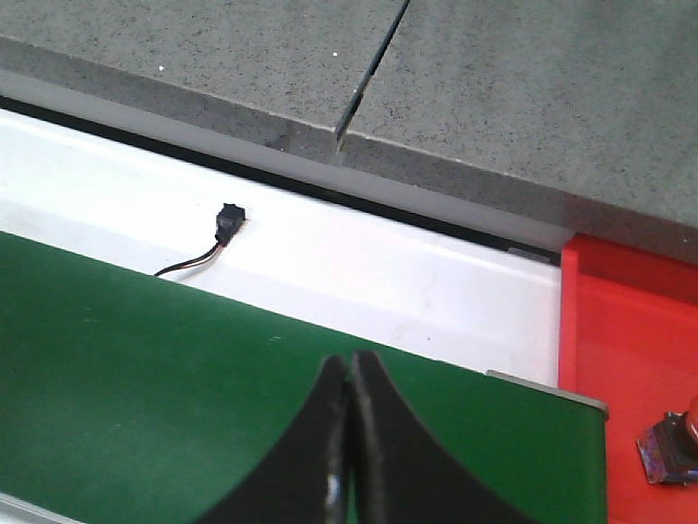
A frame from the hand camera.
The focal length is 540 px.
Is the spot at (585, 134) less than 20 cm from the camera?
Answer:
No.
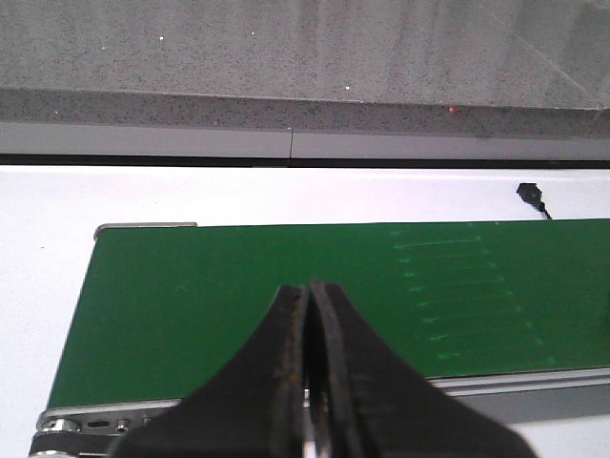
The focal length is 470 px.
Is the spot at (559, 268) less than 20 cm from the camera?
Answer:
No.
